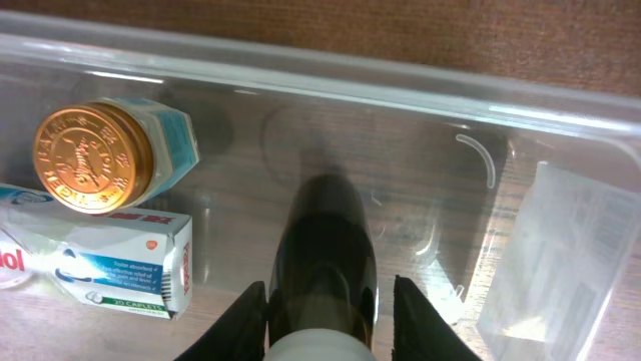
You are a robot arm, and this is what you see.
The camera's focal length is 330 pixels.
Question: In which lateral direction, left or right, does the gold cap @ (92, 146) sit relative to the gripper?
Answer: left

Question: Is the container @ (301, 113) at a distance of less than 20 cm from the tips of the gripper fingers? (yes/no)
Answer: yes

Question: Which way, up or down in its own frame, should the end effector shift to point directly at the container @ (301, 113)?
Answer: up

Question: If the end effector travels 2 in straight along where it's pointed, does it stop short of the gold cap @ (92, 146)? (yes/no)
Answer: no

